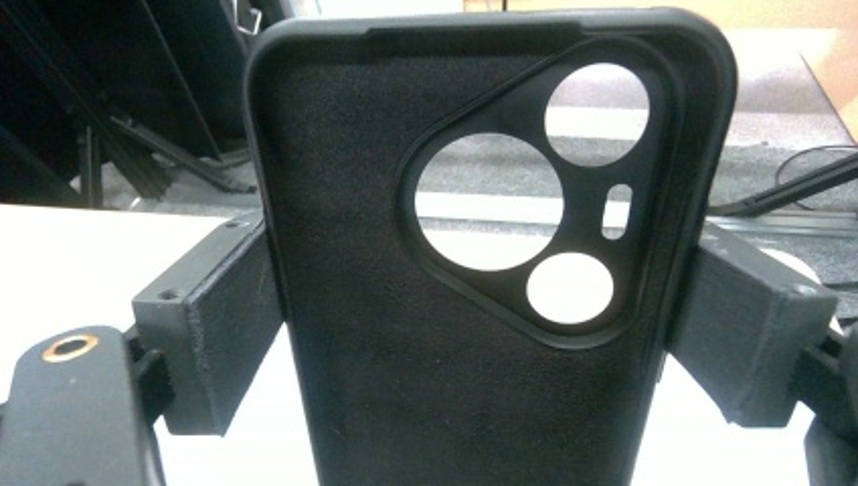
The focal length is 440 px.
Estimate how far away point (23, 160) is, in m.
1.130
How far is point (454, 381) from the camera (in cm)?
9.5
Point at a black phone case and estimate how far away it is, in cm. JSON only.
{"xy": [466, 393], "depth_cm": 9.6}
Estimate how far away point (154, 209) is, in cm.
139.5
